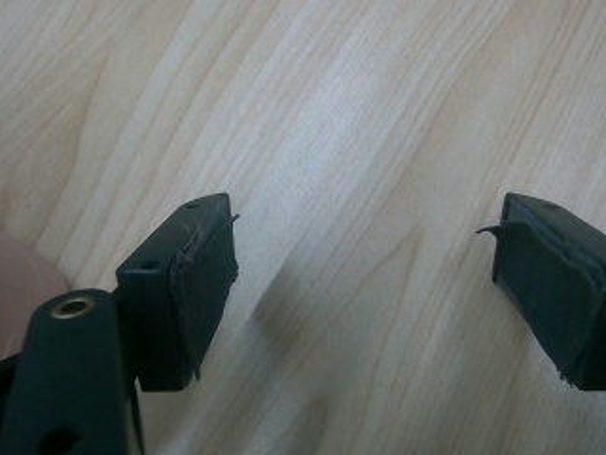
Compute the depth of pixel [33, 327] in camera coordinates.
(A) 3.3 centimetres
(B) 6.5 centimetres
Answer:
B
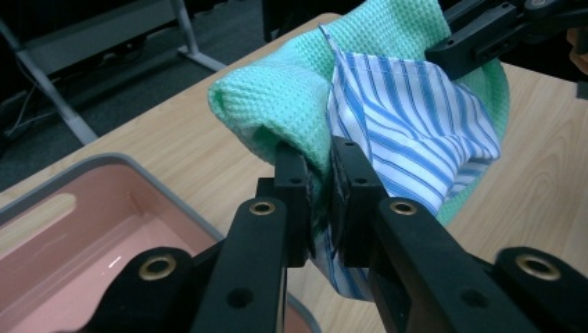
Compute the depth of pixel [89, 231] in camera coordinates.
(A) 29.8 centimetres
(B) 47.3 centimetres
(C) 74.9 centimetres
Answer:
A
